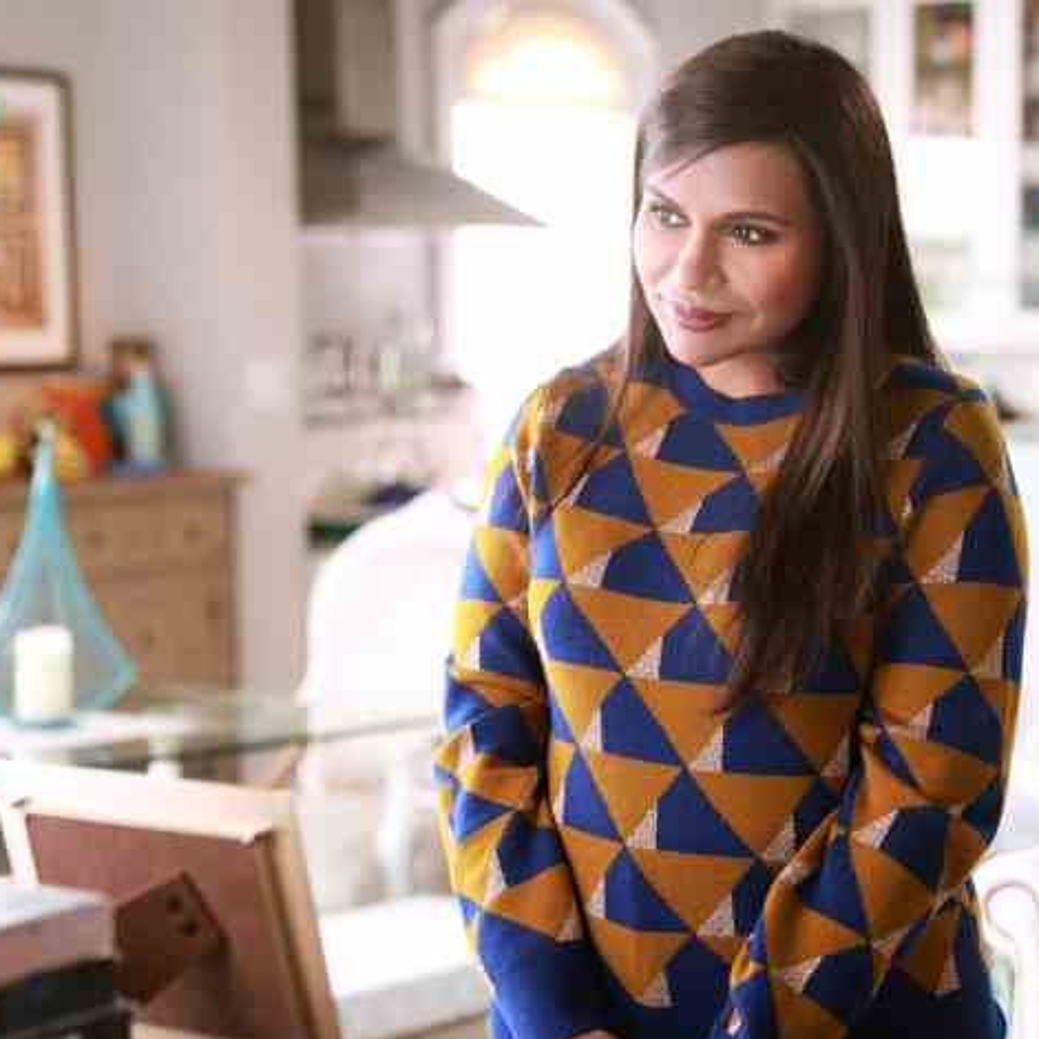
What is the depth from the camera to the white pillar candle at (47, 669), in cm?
380.7
